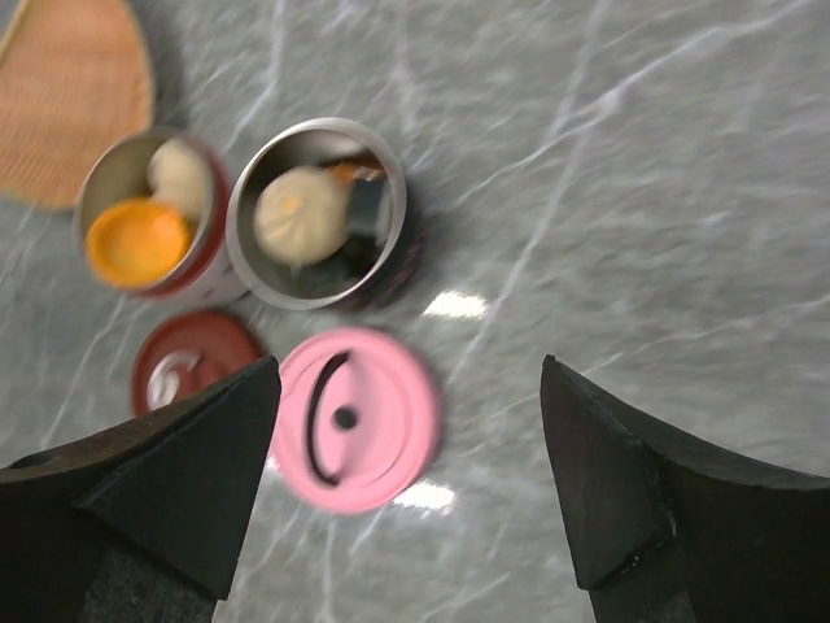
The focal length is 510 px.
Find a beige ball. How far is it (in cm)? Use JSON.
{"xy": [182, 173], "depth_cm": 32.5}
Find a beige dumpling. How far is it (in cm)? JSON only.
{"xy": [298, 214], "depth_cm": 29.7}
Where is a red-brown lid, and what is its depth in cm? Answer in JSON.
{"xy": [188, 370], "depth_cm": 38.0}
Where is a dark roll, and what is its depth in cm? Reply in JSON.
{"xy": [366, 208], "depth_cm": 29.6}
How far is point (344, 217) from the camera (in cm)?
29.9
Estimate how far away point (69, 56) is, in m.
0.452
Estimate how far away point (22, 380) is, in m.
0.447
